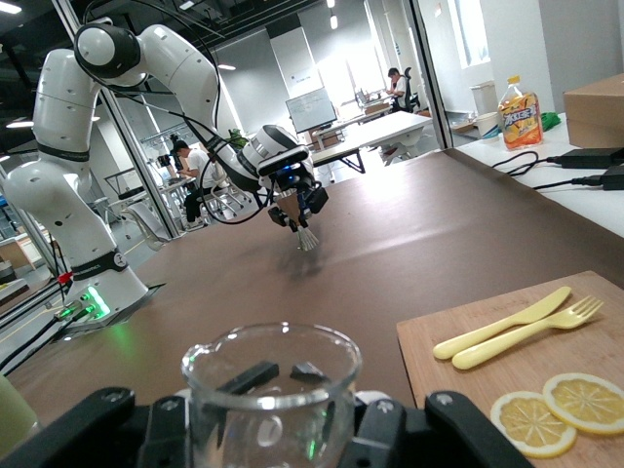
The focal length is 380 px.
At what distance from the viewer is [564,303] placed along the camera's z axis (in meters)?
0.402

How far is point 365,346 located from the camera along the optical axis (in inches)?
18.99

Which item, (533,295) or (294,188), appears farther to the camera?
(294,188)

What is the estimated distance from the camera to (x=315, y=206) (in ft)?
2.574

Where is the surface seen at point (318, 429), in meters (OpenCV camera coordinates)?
(0.001, 0.052, 0.101)

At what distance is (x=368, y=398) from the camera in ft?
0.417

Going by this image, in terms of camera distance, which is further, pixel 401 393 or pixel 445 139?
pixel 445 139

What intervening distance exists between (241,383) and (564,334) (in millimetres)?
353

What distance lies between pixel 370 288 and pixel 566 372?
0.325 meters

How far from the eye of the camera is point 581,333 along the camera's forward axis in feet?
1.172

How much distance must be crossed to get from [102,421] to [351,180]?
4.615 feet

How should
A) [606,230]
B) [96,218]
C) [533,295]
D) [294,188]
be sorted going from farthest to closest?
1. [96,218]
2. [294,188]
3. [606,230]
4. [533,295]

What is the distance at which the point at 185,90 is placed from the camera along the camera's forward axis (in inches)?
31.93

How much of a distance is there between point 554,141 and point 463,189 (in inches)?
14.46

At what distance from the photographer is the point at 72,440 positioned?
90 millimetres

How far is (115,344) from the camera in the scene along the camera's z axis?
76.4cm

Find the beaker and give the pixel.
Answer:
(271, 391)

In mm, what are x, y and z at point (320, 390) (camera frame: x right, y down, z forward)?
(2, 48, 117)
